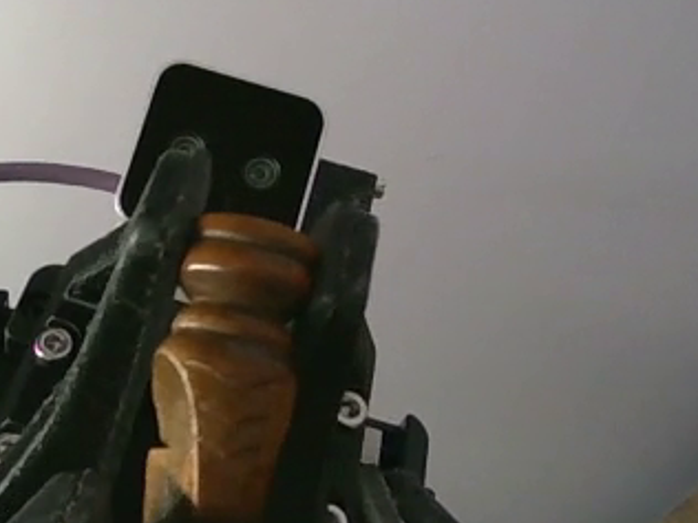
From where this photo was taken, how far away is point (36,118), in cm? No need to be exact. 63 centimeters
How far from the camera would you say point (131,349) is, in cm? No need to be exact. 10 centimeters
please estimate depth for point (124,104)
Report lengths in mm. 639 millimeters
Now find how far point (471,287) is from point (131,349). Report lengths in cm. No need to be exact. 62 centimeters
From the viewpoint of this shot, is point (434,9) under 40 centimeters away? No
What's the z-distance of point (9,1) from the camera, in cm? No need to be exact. 61 centimeters
